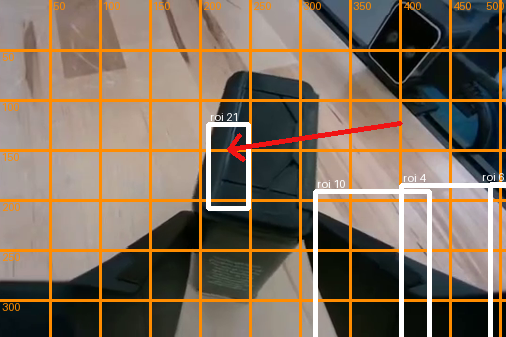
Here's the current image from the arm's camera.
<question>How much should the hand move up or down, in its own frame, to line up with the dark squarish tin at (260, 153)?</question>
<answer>Up: 1.2 inches.</answer>
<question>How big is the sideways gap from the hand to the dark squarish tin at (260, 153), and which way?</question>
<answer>Right: 0.1 inches.</answer>
